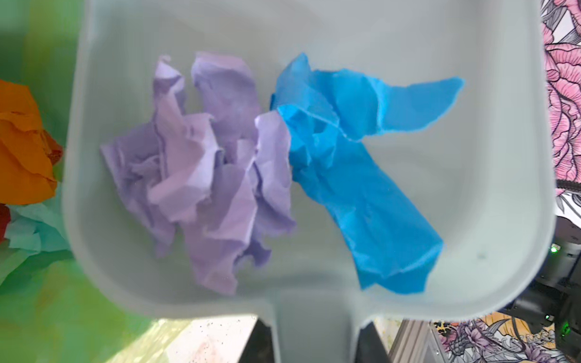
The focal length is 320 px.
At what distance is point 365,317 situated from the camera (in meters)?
0.080

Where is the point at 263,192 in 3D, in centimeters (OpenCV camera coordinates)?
(-0.8, 0.2, 9.5)

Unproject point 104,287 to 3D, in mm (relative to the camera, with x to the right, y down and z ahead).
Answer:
(-45, 24, 86)

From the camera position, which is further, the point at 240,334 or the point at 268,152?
the point at 240,334

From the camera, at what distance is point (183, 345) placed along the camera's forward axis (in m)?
0.413

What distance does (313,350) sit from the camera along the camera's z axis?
0.078 meters

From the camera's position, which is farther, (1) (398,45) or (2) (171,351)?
(2) (171,351)

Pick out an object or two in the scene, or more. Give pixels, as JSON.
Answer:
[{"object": "bright blue strip", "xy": [362, 185]}, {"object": "crumpled lilac scrap", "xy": [210, 169]}]

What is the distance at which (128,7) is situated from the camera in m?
0.091

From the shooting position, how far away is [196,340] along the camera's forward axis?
0.425m

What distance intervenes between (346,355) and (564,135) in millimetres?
703

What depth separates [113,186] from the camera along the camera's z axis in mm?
96

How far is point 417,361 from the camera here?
77.1cm

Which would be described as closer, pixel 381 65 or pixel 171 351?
pixel 381 65

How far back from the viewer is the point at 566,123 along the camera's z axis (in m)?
0.547

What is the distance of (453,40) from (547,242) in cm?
6.0

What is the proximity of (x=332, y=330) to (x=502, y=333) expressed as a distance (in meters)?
0.918

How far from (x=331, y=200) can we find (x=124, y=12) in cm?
7.8
